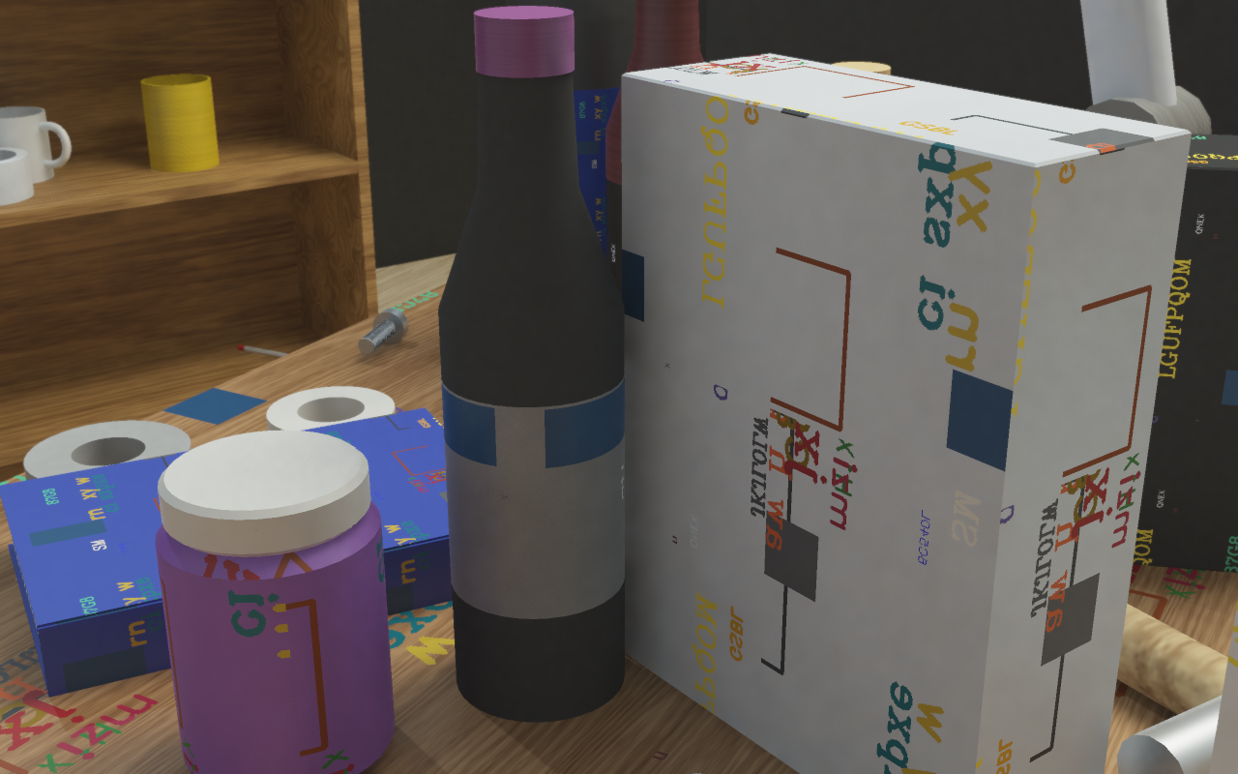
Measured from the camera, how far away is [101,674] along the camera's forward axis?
0.530m

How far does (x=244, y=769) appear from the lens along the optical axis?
0.458m

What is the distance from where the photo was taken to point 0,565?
2.015ft

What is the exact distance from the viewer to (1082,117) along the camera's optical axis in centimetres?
40.5

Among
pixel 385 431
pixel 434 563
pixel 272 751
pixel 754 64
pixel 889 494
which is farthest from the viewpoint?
pixel 385 431

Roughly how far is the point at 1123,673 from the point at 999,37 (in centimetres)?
72.5

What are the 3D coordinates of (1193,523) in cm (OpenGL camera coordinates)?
(22.9, -5.5, -60.0)

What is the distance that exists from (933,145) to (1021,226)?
3.3 centimetres

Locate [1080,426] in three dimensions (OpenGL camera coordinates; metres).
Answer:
(0.122, -0.010, -0.398)

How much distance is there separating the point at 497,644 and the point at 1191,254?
0.966 ft

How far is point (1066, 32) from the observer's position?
1.110 meters

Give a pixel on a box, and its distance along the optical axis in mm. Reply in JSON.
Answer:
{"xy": [888, 408], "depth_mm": 411}

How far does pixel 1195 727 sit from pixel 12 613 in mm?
426

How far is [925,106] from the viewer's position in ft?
1.376

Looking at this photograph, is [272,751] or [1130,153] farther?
[272,751]

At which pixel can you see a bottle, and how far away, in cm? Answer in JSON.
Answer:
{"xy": [533, 397], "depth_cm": 46.6}

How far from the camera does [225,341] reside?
2.143m

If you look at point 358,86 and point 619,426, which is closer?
point 619,426

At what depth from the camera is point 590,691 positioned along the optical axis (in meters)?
0.511
